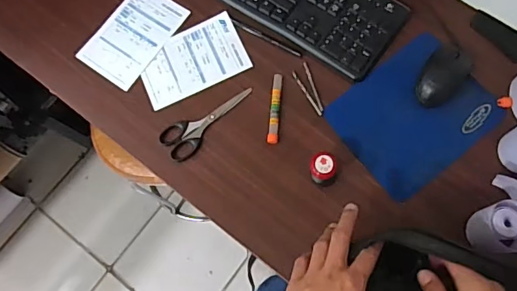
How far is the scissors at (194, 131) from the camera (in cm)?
70.8
